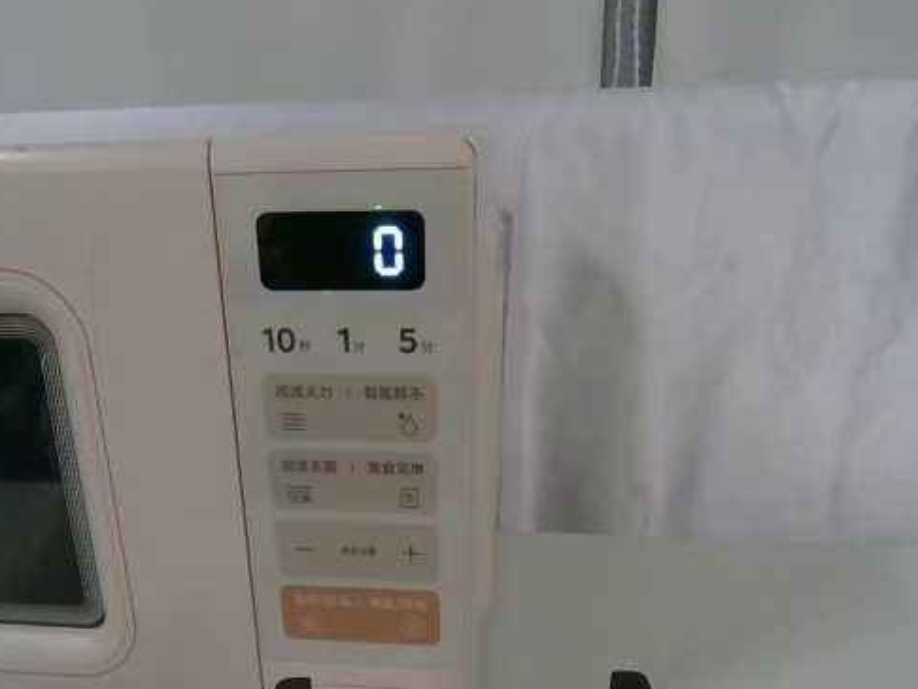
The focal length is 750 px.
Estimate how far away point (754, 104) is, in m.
0.51
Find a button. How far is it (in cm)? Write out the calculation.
Pixel: (337, 550)
Opposite edges: (277, 548), (436, 553)
Span in the image = √((436 - 277)² + (553 - 548)²) = 159 px
Physical span ≈ 5.7 cm
Distance from the camera = focal length · physical span / span in the image = 750 · 5.7 / 159 = 26.9 cm
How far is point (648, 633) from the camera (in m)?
0.42
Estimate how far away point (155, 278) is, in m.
0.24
